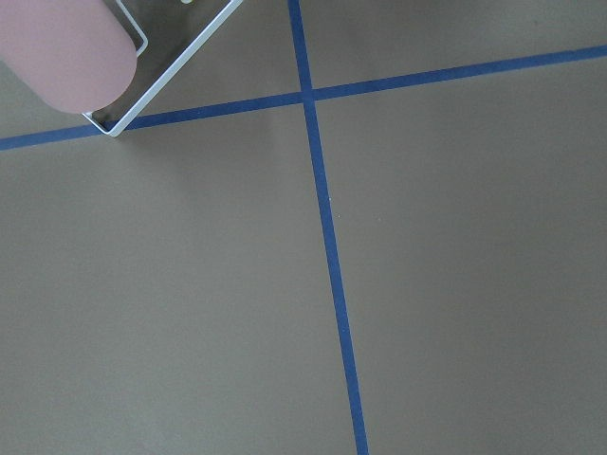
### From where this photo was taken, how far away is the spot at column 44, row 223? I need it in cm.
38.1 cm

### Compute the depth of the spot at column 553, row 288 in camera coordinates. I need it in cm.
38.4 cm

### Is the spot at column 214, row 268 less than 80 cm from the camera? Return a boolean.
true

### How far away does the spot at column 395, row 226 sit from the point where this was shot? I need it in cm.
38.3 cm

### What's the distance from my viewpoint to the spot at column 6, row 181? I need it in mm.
380 mm

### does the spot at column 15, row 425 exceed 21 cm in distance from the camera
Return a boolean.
true

